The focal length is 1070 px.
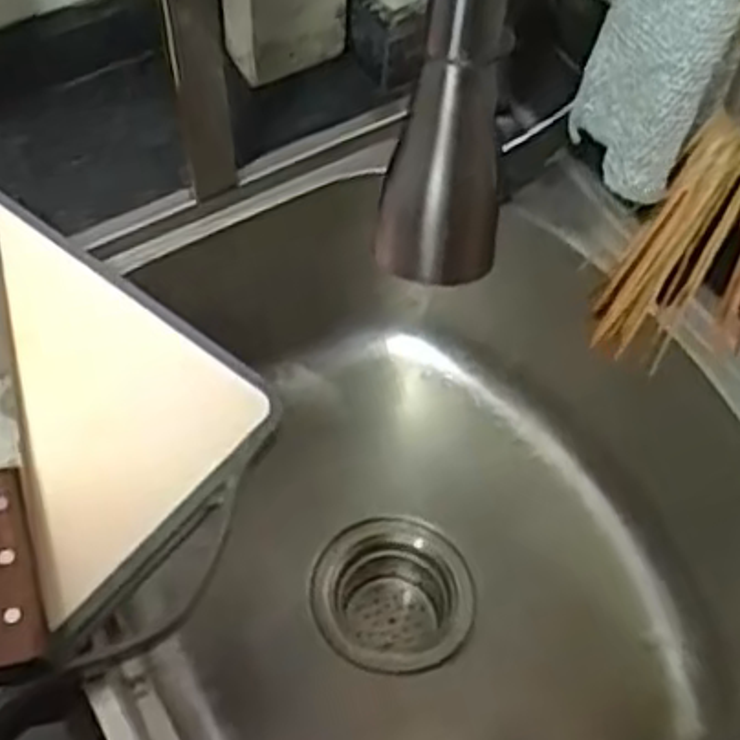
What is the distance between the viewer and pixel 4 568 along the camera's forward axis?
1.580 feet

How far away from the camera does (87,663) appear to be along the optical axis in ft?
1.605

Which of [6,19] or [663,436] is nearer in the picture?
[6,19]

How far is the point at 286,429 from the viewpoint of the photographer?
82.1 cm

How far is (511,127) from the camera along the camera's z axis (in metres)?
0.642

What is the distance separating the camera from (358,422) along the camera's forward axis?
0.820m

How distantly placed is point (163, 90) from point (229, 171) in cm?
10.9

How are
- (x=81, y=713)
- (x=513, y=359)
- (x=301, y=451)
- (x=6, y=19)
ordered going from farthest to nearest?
(x=513, y=359) > (x=301, y=451) > (x=6, y=19) > (x=81, y=713)

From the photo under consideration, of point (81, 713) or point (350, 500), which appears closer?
point (81, 713)

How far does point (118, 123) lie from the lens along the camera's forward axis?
72.6 cm

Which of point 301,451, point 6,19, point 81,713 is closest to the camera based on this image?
point 81,713

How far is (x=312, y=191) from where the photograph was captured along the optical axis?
2.283 feet

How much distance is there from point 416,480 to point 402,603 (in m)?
0.091

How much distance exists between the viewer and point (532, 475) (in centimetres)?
78.2

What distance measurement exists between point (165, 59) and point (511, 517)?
1.335ft

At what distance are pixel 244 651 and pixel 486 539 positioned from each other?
0.193m

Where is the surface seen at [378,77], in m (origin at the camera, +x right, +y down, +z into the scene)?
(0.005, -0.198, 0.721)

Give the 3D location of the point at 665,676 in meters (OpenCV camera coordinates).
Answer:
(0.184, 0.192, 0.709)

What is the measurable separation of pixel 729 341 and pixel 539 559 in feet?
1.064

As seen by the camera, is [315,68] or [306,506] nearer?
[315,68]

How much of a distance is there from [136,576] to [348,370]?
0.335 meters

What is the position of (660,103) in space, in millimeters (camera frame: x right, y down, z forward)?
(104, -96, 394)

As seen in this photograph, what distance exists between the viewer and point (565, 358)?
92.6 centimetres
